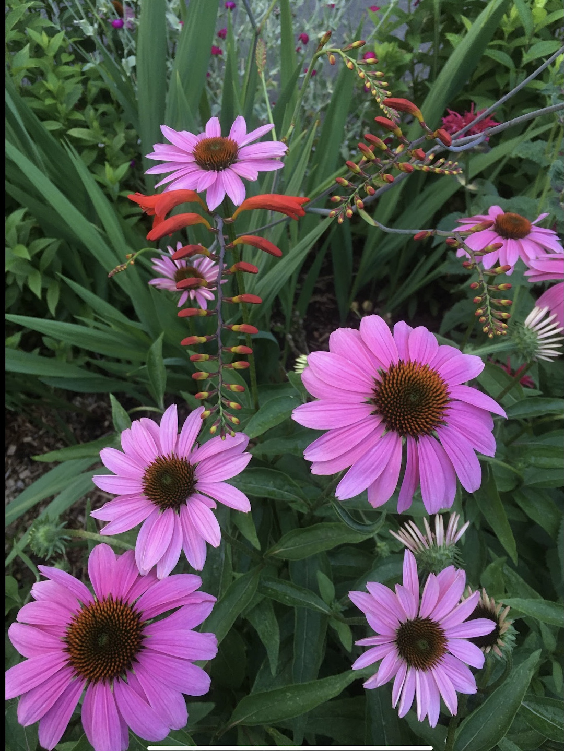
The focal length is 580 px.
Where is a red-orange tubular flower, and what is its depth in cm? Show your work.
Position in the image: (274, 204)
Edges: (235, 210), (308, 202)
Size in pixels = sqrt((308 - 235)^2 + (210 - 202)^2) = 73 px
Physical size: about 4.0 cm
Depth = focal length * physical size / size in pixels = 580 * 4.0 / 73 = 31.8 cm
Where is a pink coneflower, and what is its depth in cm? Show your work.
Position in the image: (396, 415)
Edges: (308, 354), (480, 472)
Size in pixels = sqrt((480 - 308)^2 + (472 - 354)^2) = 209 px
Physical size: about 9.8 cm
Depth = focal length * physical size / size in pixels = 580 * 9.8 / 209 = 27.2 cm
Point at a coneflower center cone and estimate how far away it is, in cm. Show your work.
Position in the image: (104, 639)
Edges: (82, 677), (125, 603)
Size in pixels = sqrt((125 - 82)^2 + (677 - 603)^2) = 86 px
Physical size: about 4.0 cm
Depth = focal length * physical size / size in pixels = 580 * 4.0 / 86 = 27.0 cm
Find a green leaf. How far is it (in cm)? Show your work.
Position in the image: (289, 701)
Edges: (229, 720), (356, 677)
Size in pixels = sqrt((356 - 229)^2 + (720 - 677)^2) = 134 px
Physical size: about 7.2 cm
Depth = focal length * physical size / size in pixels = 580 * 7.2 / 134 = 31.2 cm
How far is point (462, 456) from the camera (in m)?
0.273
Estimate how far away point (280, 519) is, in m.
0.436
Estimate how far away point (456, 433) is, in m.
0.277
